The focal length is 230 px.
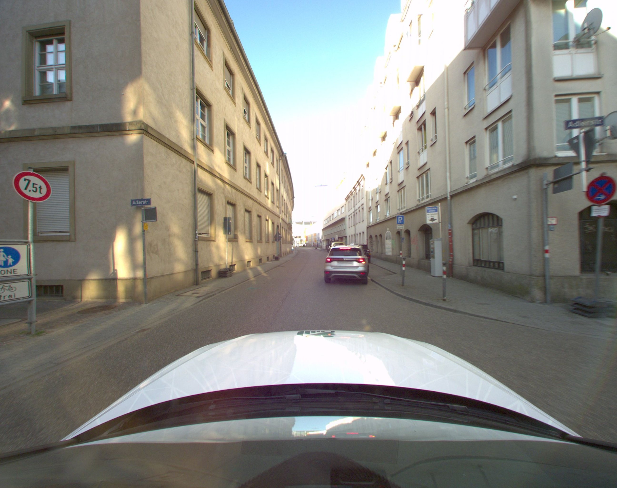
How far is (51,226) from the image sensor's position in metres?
7.25

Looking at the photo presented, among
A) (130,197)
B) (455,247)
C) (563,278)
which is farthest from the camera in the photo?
(455,247)

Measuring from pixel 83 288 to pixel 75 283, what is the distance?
32 cm

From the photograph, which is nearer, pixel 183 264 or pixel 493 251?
pixel 493 251

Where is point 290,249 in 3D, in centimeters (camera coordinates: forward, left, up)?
(4581, 442, -133)

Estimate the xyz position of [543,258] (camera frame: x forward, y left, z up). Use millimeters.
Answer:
(5922, -5910, -402)

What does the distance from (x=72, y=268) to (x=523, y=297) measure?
1304 cm

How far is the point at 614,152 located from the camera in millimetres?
5876

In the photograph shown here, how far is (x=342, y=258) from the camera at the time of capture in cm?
881

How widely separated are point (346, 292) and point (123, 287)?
6780 millimetres

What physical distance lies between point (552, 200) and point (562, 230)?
30.8 inches

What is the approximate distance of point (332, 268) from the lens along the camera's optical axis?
8887mm

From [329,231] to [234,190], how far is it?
50578 mm

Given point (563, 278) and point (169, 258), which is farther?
point (169, 258)

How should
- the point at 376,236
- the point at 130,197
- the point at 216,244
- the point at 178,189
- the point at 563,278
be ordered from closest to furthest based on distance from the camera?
the point at 563,278 < the point at 130,197 < the point at 178,189 < the point at 216,244 < the point at 376,236

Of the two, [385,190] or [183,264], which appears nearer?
[183,264]

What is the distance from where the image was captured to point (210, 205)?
35.6ft

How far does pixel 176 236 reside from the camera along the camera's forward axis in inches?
326

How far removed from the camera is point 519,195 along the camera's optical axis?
6387 millimetres

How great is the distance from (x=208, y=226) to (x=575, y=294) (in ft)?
42.1

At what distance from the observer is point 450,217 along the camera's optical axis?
970cm

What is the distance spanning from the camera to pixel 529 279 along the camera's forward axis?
20.0ft

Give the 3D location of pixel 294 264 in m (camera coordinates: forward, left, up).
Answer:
(18.29, 1.43, -1.67)
